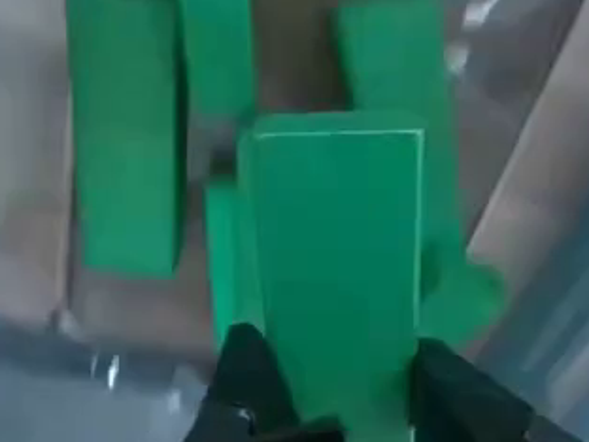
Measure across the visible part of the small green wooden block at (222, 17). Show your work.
Physical size ≈ 1.4 cm
Edge pixels: (182, 19), (250, 16)
Size in the image = √((250 - 182)² + (19 - 16)²) = 68 px
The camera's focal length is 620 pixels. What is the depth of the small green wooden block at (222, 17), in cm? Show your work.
Depth = focal length · physical size / size in the image = 620 · 1.4 / 68 = 12.8 cm
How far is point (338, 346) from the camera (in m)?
0.097
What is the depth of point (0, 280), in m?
0.194
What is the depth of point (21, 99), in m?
0.162
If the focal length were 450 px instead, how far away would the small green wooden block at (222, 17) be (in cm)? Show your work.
Depth = focal length · physical size / size in the image = 450 · 1.4 / 68 = 9.3 cm
